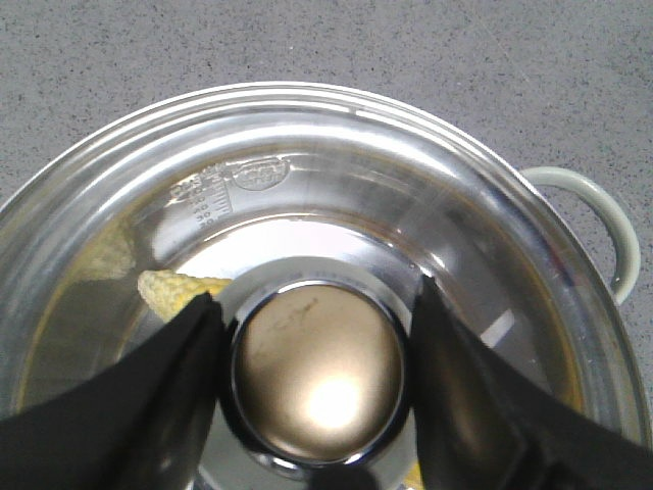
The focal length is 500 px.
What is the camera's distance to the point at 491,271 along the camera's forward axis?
22.2 cm

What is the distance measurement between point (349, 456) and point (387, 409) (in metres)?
0.012

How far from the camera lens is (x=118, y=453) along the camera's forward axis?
64 mm

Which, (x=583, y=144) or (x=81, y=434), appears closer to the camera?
(x=81, y=434)

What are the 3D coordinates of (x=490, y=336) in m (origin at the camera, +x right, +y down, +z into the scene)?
(0.074, 0.051, 0.227)

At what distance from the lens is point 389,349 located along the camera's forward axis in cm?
10.9

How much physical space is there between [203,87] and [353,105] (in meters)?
0.203

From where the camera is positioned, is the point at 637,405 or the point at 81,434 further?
the point at 637,405

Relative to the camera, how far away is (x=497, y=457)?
0.076 meters

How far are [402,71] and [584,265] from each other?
24.8 cm

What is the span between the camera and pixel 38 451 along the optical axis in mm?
61

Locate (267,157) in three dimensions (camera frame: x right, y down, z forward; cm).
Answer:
(-2.7, -2.9, 22.8)

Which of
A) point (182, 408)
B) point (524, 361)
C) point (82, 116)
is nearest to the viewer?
point (182, 408)

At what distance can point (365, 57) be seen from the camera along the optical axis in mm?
403

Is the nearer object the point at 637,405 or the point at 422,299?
the point at 422,299

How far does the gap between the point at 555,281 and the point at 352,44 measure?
0.275 meters

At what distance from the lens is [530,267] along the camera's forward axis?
20.7 centimetres

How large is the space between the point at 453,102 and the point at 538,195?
20.3 cm

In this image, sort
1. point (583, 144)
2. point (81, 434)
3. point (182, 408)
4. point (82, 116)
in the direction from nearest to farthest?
1. point (81, 434)
2. point (182, 408)
3. point (82, 116)
4. point (583, 144)

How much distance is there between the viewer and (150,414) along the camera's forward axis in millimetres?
75

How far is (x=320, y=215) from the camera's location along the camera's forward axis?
269 millimetres

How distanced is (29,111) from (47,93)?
1.9cm

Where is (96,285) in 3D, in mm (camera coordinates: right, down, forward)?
(-97, 26, 212)
